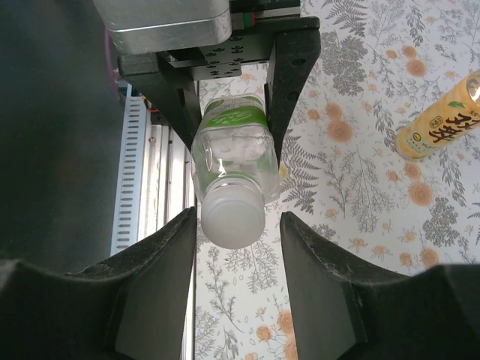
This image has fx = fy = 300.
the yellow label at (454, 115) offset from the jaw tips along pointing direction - 9 inches
